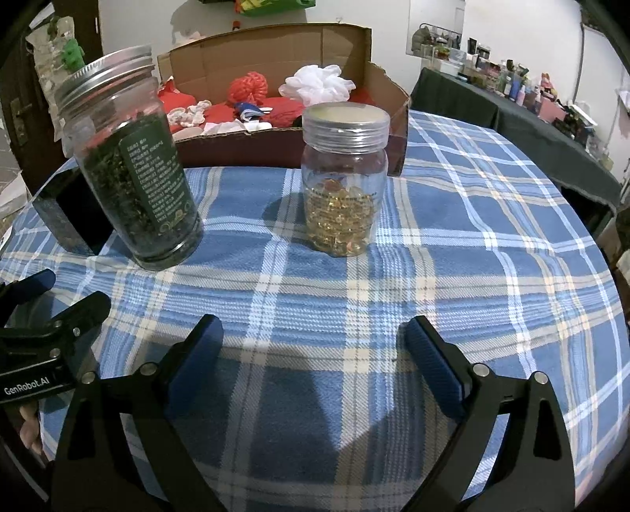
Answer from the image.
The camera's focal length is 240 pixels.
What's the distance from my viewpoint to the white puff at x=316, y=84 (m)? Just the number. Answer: 0.270
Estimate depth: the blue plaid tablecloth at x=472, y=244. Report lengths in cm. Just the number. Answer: 14.3
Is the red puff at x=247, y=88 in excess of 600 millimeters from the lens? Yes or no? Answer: no
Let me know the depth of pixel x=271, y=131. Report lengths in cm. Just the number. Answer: 16.5
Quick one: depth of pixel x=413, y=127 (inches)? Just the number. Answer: 11.4
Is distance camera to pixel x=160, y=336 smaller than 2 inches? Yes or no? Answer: no
